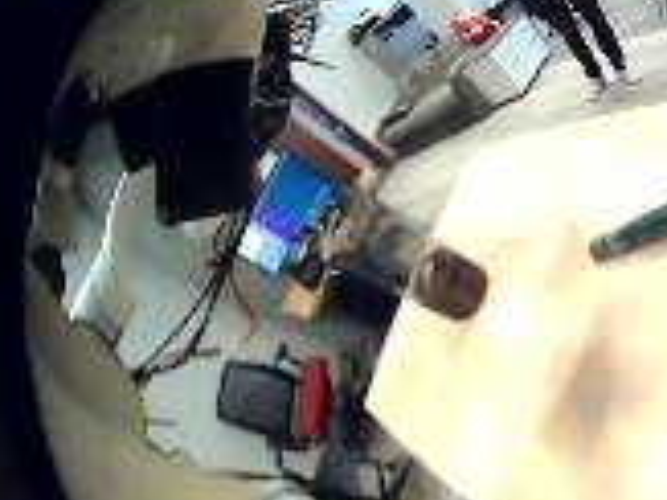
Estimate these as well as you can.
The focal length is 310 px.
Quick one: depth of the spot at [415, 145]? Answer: The spot at [415, 145] sits about 393.4 cm away.
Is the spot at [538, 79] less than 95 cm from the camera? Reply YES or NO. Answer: NO.
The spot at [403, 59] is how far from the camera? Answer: I'd estimate 409.5 cm.
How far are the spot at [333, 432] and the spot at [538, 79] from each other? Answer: About 340.0 cm.
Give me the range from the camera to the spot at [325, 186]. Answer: Depth: 208.9 cm.
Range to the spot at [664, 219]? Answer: The depth is 21.0 cm.
